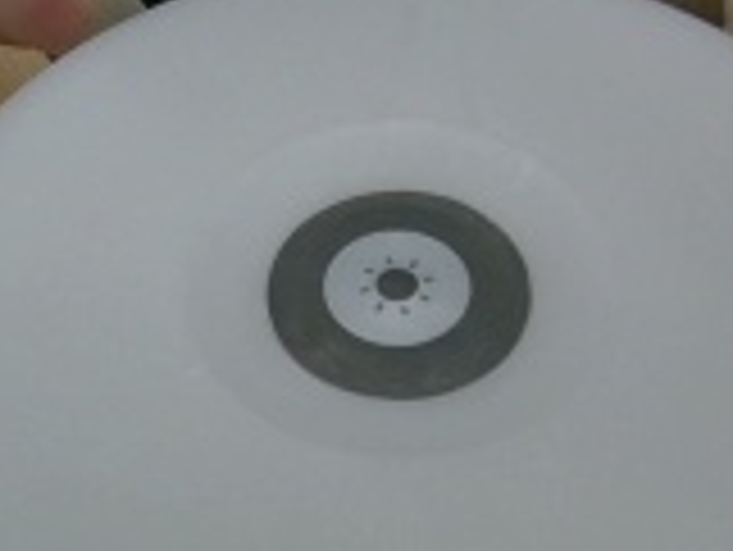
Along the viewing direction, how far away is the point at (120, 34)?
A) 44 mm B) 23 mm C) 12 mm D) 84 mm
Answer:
D
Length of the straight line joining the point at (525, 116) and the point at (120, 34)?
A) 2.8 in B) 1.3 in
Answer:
B
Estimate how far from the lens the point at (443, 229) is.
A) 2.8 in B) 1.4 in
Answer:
A
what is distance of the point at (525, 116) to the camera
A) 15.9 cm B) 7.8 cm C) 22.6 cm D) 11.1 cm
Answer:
B
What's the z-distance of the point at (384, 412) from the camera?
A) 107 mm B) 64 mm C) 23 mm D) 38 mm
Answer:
B
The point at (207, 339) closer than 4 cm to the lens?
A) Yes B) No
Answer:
B
